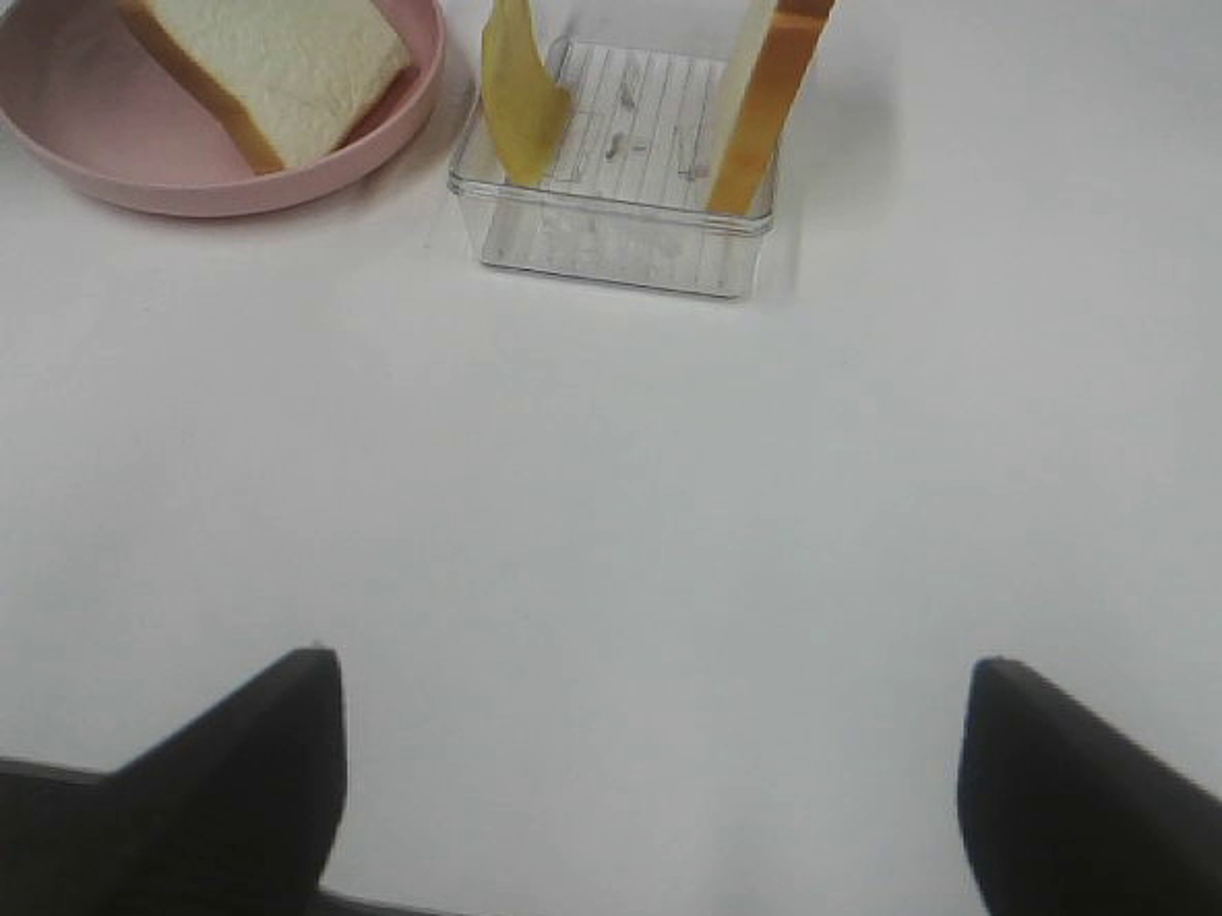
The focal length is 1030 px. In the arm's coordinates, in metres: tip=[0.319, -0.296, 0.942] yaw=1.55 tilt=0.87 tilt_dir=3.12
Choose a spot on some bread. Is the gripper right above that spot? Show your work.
Bread: pixel (292, 73)
Where the gripper would land: (645, 914)
Gap right in the image ≈ -0.160 m
Gap up in the image ≈ 0.351 m
Image right, in the arm's axes = (cos(yaw), sin(yaw)) = (cos(1.55), sin(1.55)) = (0.021, 1.000)
Image up, in the arm's axes = (-sin(yaw), cos(yaw)) = (-1.000, 0.021)
Move = gap right * image right + gap up * image up = -0.160 * (0.021, 1.000) + 0.351 * (-1.000, 0.021) = (-0.354, -0.153) m
Goal = tip + move = (0.319, -0.296) + (-0.354, -0.153) = (-0.035, -0.449) m
Distance to move = sqrt((-0.354)^2 + (-0.153)^2) = 0.386 m
Lined up (within 0.02 m)? 0.386 >= 0.02, so no
